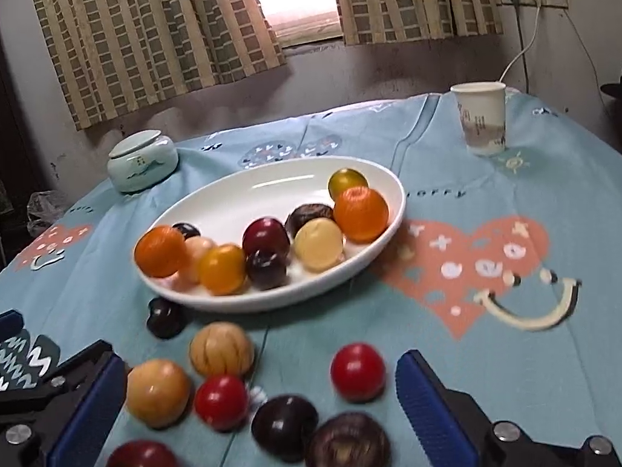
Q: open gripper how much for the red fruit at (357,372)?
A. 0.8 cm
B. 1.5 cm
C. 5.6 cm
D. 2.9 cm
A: D. 2.9 cm
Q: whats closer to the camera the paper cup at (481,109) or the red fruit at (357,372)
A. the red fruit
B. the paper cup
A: A. the red fruit
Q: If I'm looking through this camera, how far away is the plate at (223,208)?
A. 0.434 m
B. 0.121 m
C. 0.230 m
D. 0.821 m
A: A. 0.434 m
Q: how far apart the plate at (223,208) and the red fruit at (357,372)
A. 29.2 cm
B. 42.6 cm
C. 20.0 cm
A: A. 29.2 cm
